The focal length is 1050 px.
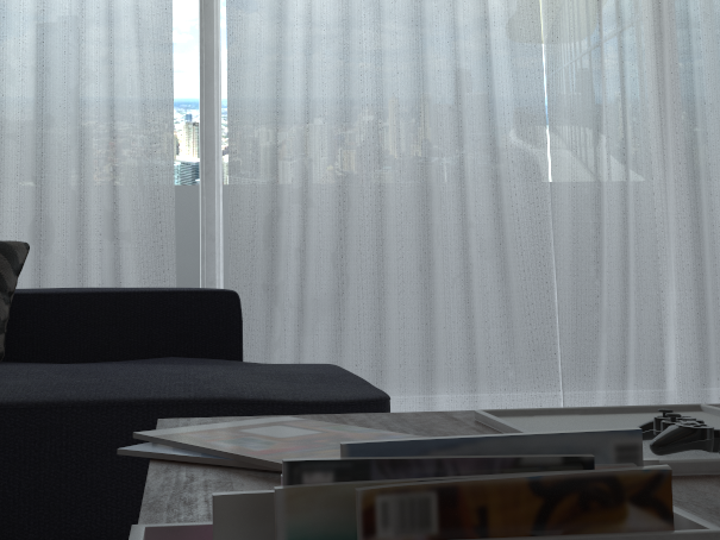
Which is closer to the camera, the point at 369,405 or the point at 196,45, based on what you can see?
the point at 369,405

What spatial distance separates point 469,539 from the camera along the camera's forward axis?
734 millimetres

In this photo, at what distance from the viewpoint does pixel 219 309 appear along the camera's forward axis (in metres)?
2.90

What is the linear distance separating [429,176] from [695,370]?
1.12 meters

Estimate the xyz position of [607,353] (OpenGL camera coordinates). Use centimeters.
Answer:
(84, -28, -373)

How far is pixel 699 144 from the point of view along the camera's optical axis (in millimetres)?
3776

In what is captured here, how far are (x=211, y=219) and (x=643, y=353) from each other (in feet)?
5.09

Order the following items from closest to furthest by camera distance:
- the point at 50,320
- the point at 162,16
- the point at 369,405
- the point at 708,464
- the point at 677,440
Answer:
the point at 708,464, the point at 677,440, the point at 369,405, the point at 50,320, the point at 162,16

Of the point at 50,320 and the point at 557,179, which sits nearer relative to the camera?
the point at 50,320

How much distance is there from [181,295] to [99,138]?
91 cm

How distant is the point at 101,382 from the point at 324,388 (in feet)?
1.53

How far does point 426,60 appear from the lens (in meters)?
3.60

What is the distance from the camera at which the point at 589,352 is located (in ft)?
12.1

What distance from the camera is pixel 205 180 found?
142 inches

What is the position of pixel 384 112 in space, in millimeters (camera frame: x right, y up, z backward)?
(86, 541, -3592)

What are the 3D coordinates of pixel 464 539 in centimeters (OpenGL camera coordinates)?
(7, -18, -73)

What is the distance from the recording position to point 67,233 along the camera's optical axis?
11.5 ft

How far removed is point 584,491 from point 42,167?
2962mm

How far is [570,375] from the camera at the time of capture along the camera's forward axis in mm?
3694

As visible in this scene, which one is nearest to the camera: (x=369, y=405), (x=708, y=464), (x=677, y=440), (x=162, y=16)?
(x=708, y=464)

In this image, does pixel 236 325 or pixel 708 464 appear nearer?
pixel 708 464

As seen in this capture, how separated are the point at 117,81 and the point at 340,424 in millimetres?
2410

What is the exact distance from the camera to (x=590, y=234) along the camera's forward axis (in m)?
3.69
